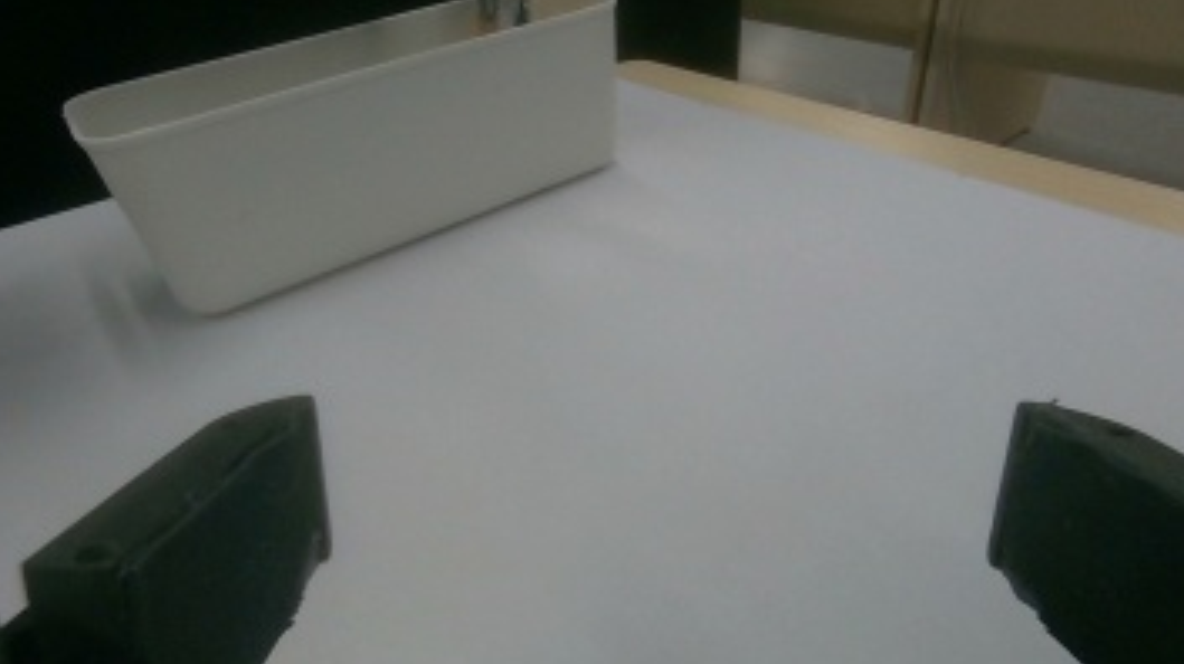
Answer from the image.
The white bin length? I'd guess 10.0 inches.
